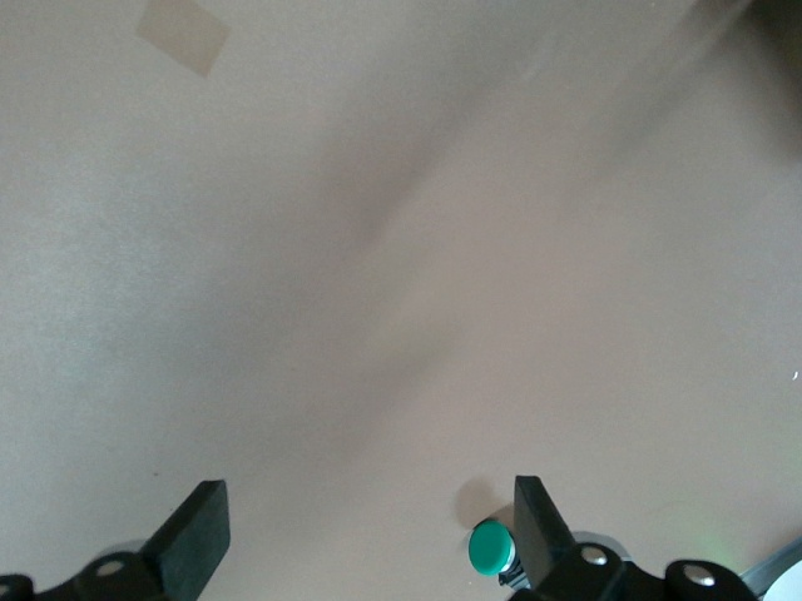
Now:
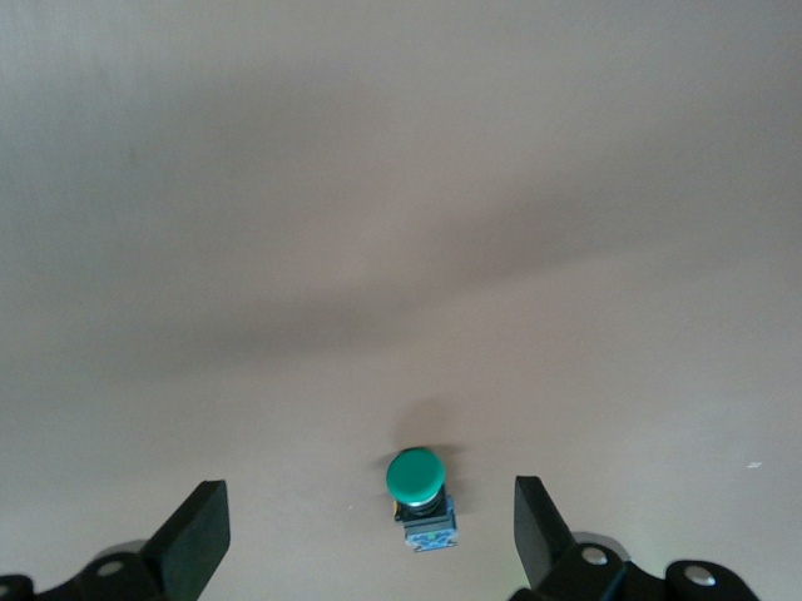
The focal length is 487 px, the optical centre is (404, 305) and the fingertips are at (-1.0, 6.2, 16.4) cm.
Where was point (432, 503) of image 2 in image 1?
[511, 571]
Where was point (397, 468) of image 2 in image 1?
[475, 544]
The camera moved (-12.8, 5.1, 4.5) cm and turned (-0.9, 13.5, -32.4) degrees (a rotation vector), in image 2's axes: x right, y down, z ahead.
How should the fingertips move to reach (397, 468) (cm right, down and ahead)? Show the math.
Same point in image 1: (475, 544)
Lens distortion: small
With the camera's turn undone = (475, 544) rotated by (0.9, -13.5, 32.4) degrees = (226, 510)
Disparity in x = 226 − 397 = -171 px
Pixels from centre = 226 − 404 = -178 px
Depth = (focal length × move right − pixels from centre × move ahead) ÷ disparity = (487 × (-12.8) − (-178) × 4.5) ÷ (-171) = (-6233.6 − (-801)) ÷ (-171) = -5432.6 ÷ (-171) = 31.8 cm
Right of the camera = (x − centre x) × depth ÷ focal length = (397 − 404) × 31.8 ÷ 487 = -0.5 cm
Down from the camera = (y − centre y) × depth ÷ focal length = (468 − 305) × 31.8 ÷ 487 = 10.6 cm
From the fingertips = (right, down, depth) − fingertips = (-0.5, 10.6, 31.8) − (-1.0, 6.2, 16.4) = (0.5, 4.4, 15.4) cm
Between the fingers? no
